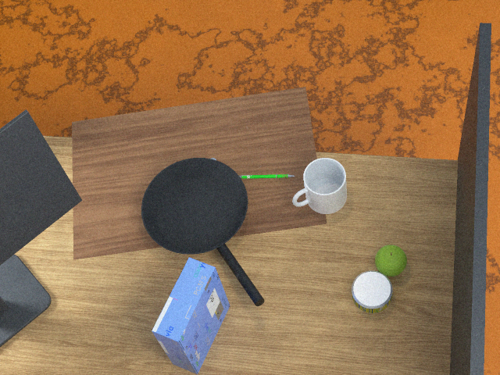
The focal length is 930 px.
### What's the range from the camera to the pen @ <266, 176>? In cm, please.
212 cm.

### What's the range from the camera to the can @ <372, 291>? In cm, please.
193 cm.

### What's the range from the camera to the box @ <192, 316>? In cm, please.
177 cm.

